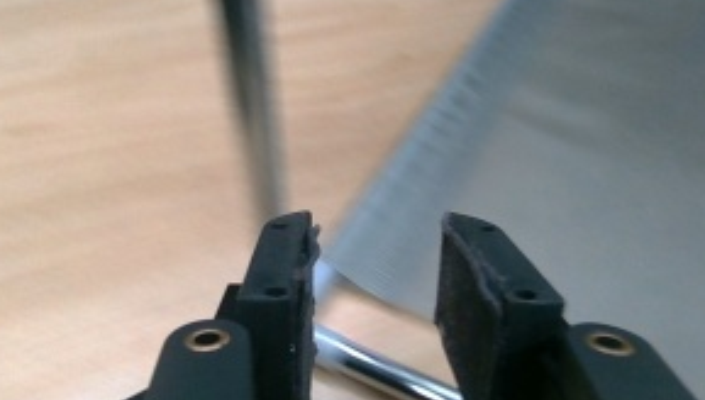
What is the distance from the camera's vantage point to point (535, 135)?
10.12 inches

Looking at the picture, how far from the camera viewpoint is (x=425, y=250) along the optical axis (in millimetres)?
203

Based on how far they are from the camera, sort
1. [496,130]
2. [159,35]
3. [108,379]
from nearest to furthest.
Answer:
[108,379]
[496,130]
[159,35]

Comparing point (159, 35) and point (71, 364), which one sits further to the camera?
point (159, 35)

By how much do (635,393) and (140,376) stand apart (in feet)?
0.475

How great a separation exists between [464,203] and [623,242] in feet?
0.202

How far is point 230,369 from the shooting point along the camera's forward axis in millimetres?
63

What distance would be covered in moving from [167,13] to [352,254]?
0.241 m

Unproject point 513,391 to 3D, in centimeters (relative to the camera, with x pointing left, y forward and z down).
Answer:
(-2.4, 7.7, 2.8)

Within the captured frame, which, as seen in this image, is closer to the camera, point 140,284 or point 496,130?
point 140,284

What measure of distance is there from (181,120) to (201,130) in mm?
14

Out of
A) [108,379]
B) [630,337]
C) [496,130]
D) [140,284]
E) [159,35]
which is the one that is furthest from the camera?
[159,35]

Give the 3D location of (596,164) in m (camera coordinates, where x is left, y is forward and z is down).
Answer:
(-0.109, 0.243, -0.016)

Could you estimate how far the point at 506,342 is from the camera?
0.075 m

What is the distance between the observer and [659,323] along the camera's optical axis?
182mm

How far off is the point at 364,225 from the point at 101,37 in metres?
0.224

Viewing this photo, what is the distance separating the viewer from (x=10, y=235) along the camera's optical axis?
202 millimetres

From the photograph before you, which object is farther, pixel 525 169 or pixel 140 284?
pixel 525 169

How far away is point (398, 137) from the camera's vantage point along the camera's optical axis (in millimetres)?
255

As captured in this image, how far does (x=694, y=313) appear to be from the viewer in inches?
7.27

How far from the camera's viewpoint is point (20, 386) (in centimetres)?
15.6

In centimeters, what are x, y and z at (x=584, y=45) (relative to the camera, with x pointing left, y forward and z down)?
(-13.6, 32.3, -9.1)

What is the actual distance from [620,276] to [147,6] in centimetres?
32.9
